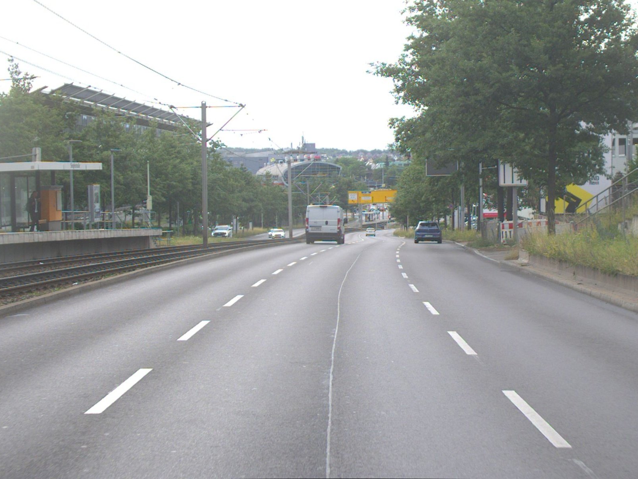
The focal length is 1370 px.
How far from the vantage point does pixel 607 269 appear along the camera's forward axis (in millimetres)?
27120

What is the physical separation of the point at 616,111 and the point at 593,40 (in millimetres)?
2290

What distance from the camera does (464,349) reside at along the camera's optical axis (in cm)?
1636

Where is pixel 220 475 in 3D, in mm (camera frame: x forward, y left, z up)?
(8351, 599, -1430)

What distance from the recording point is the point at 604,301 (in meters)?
25.5

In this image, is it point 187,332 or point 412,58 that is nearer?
point 187,332

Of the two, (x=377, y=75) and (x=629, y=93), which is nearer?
(x=629, y=93)

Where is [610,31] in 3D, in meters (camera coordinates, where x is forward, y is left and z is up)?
(42.86, -9.17, 6.51)

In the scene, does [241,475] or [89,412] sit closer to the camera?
[241,475]

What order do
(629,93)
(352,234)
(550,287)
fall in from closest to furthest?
(550,287) → (629,93) → (352,234)

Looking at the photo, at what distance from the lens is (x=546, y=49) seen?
40.6m

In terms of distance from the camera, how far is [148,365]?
14.5 m

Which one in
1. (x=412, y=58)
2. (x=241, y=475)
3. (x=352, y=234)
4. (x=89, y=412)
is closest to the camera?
(x=241, y=475)

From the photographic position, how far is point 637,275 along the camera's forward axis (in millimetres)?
25786

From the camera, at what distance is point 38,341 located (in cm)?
1714

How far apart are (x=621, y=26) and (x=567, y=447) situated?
3397 cm

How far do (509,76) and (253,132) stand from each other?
28.9m

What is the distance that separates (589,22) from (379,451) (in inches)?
1344

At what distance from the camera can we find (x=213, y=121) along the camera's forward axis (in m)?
69.4

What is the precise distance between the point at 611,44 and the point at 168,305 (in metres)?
22.5

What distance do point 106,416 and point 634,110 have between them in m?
33.0

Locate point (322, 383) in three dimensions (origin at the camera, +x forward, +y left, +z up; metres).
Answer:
(12.89, -0.03, -1.35)

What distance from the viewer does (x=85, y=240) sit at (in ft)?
185
